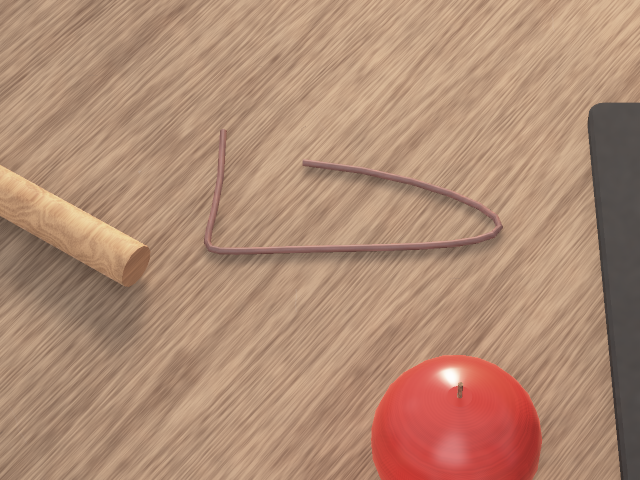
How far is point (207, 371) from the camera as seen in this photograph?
97.6 centimetres

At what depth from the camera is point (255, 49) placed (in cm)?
112.3

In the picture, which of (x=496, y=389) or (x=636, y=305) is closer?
(x=496, y=389)

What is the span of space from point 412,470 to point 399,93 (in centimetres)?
30.0

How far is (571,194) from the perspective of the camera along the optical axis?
1048 millimetres

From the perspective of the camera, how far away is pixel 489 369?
0.890m

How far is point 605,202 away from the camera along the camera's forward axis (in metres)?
1.028

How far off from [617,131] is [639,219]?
65 mm

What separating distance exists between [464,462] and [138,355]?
208 mm

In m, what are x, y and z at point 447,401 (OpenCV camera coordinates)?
(0.060, 0.076, 0.871)

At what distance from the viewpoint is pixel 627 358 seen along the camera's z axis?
96.3cm

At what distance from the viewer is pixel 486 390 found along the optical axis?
2.875 ft

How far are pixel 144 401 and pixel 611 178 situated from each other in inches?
11.45

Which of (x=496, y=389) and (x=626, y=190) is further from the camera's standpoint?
(x=626, y=190)

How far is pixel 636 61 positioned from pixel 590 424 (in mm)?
263

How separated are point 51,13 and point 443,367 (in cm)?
39.6

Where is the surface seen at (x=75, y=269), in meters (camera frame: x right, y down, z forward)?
(-0.135, 0.016, 1.020)

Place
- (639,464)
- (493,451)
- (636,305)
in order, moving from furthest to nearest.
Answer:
(636,305) → (639,464) → (493,451)

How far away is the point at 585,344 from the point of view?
98.3 centimetres

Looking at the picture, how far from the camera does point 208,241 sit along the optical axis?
3.365ft

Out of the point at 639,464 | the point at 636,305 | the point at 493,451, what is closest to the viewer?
the point at 493,451

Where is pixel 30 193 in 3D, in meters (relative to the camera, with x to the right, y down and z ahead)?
(-0.160, -0.026, 1.021)
